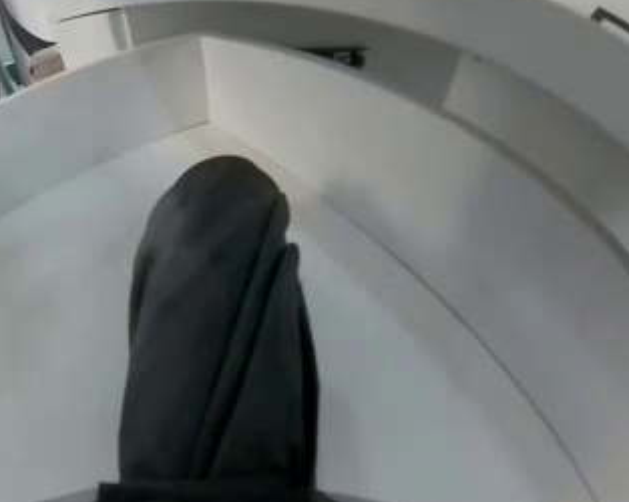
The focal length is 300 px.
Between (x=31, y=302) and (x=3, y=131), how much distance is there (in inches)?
5.52

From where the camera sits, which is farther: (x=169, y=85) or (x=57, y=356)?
(x=169, y=85)

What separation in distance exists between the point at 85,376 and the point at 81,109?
207 mm

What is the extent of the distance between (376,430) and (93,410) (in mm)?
121

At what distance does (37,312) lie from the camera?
4.70 inches

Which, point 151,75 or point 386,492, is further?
point 151,75

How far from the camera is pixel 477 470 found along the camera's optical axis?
10.3 centimetres

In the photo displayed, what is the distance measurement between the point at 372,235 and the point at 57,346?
0.602 feet

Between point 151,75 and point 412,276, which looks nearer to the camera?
point 412,276

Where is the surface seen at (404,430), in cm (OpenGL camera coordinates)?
(4.0, -6.9, -11.1)

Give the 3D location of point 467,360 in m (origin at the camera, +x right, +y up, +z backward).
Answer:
(0.074, -0.047, -0.138)

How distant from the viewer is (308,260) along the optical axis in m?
0.166

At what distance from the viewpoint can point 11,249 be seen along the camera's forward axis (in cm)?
14.8

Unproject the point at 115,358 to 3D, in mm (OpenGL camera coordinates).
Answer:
(-89, -46, -111)

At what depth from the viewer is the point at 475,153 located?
0.424ft

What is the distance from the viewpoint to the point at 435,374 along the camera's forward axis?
0.427ft

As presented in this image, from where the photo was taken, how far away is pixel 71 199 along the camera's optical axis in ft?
0.617

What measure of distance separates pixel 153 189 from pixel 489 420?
239 millimetres

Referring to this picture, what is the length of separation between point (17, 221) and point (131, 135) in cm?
11.9

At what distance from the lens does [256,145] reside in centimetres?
24.1

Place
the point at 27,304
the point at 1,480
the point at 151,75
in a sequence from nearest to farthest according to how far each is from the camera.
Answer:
1. the point at 1,480
2. the point at 27,304
3. the point at 151,75

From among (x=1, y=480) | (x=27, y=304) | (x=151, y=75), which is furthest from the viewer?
(x=151, y=75)

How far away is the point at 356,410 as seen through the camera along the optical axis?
0.113 metres
